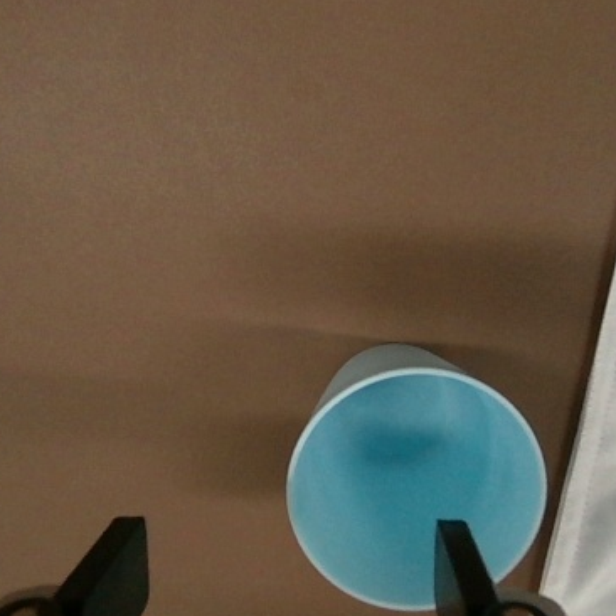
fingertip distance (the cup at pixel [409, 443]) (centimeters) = 12
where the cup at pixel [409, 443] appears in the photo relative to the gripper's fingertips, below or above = above
